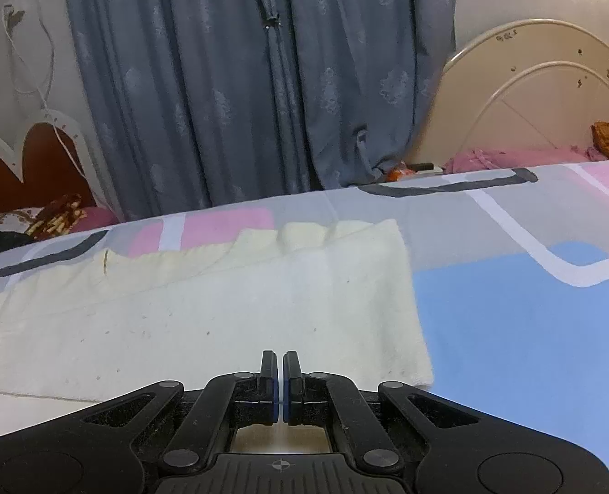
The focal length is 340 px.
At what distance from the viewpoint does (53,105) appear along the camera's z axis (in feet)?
3.254

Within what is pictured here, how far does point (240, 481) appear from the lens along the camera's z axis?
0.154 ft

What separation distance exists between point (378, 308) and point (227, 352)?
0.108 m

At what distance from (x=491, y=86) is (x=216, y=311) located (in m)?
1.361

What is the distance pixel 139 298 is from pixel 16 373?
0.467 ft

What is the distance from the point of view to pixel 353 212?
0.348m

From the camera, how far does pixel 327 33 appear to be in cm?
93.6

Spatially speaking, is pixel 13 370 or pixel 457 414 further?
pixel 13 370

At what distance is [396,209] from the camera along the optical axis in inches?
13.68

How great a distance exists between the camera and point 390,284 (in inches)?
9.64

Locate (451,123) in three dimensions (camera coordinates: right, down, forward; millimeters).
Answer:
(567, -482, 1156)

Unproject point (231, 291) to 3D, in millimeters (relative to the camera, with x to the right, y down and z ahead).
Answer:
(-57, 35, 260)

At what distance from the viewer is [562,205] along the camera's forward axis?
12.94 inches

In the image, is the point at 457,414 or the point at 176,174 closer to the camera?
the point at 457,414

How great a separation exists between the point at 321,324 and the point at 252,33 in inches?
42.77

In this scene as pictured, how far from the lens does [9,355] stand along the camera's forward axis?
21.8 centimetres

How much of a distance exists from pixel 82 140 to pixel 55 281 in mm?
1048

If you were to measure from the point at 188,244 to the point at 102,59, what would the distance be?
1.026 metres

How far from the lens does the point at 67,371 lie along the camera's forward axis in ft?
0.677

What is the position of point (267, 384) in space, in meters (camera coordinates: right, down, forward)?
(-0.011, 0.043, 0.098)

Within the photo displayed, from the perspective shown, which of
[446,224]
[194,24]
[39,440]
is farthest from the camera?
[194,24]

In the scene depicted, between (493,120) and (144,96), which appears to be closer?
(144,96)

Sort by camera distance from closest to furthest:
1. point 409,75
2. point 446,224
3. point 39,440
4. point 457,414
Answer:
point 39,440 < point 457,414 < point 446,224 < point 409,75
